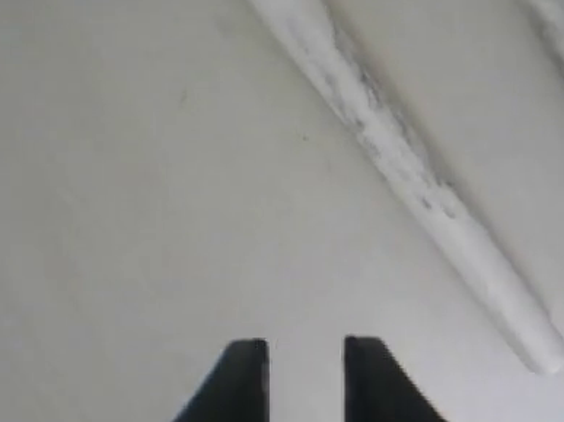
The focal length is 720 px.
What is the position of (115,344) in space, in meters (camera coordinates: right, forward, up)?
(-0.045, 0.196, -0.036)

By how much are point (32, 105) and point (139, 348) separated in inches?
2.82

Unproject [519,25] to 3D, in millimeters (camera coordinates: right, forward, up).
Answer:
(58, 174, 45)

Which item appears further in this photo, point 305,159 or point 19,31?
point 305,159

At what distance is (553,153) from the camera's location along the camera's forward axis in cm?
19.0

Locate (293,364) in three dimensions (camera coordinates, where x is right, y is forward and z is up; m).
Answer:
(0.003, 0.207, -0.044)

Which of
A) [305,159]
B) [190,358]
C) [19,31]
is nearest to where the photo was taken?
[19,31]

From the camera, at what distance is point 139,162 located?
176mm

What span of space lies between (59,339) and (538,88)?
0.464 feet

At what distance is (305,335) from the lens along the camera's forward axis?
0.20 metres

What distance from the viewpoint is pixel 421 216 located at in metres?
0.18

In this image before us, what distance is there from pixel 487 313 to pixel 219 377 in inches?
4.98

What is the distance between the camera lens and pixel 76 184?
176mm

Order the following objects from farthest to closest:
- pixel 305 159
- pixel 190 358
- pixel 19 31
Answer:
pixel 190 358 > pixel 305 159 > pixel 19 31

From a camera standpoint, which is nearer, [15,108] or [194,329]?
[15,108]

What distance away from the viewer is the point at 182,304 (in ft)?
0.64

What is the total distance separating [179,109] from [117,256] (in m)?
0.04

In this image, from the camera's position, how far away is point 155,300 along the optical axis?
7.57 inches

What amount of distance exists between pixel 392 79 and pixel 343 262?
52 mm

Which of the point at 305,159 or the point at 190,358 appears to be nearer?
the point at 305,159

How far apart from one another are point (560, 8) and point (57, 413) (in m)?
0.17

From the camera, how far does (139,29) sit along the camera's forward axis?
0.16 m

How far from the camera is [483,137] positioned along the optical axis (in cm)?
18.5
